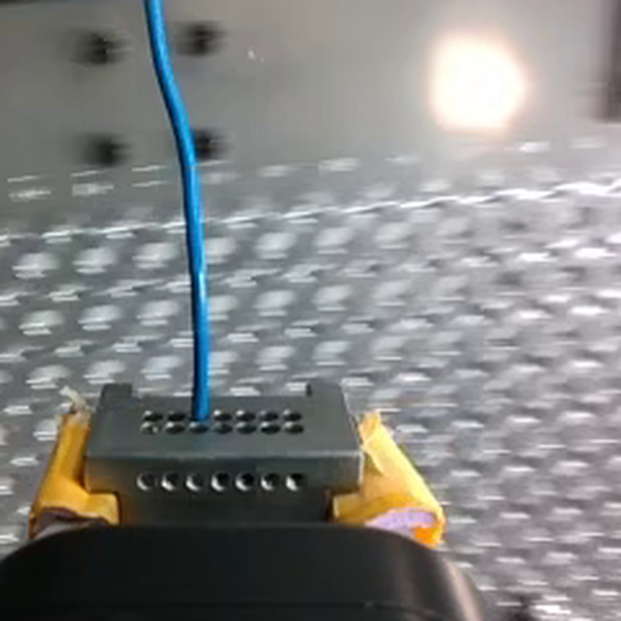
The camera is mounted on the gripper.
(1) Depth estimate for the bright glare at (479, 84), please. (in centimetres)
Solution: Roughly 24.4 centimetres.
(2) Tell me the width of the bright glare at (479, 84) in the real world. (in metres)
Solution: Around 0.029 metres across.
